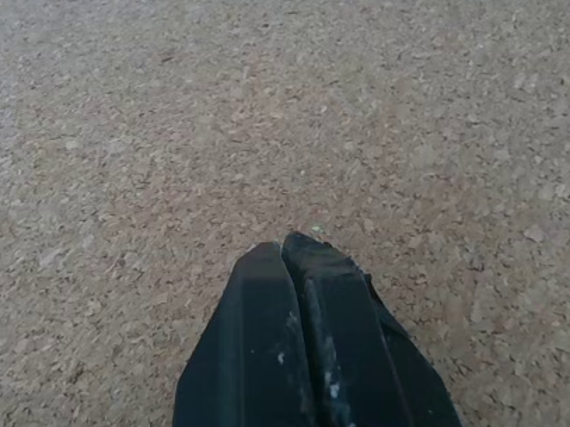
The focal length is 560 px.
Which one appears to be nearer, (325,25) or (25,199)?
(25,199)

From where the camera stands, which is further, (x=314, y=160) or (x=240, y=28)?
(x=240, y=28)

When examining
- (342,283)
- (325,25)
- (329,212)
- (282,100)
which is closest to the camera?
(342,283)

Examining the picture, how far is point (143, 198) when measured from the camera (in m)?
0.12

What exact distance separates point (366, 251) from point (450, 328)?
0.85 inches

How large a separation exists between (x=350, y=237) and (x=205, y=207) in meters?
0.03

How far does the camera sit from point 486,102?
13.5cm

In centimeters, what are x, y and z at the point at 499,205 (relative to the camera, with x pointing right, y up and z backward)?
(4.3, 0.2, -11.5)

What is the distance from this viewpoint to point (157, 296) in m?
0.11

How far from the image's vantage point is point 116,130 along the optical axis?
0.14 m

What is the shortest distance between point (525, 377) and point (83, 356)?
7.7 cm

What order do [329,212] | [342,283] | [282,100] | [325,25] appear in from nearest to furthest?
1. [342,283]
2. [329,212]
3. [282,100]
4. [325,25]

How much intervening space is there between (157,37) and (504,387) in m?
0.14

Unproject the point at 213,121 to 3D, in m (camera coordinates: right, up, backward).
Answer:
(-0.018, 0.024, -0.140)

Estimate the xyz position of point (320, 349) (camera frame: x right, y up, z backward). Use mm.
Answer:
(4, -17, -69)

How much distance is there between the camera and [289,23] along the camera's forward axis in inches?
6.54

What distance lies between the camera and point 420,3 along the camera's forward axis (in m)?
0.17

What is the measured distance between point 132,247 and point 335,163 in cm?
4.9

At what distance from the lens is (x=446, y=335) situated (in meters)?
0.10

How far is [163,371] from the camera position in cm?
9.7

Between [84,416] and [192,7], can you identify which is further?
[192,7]

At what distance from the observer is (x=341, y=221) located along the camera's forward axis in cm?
11.6

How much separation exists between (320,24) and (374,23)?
1.6 cm
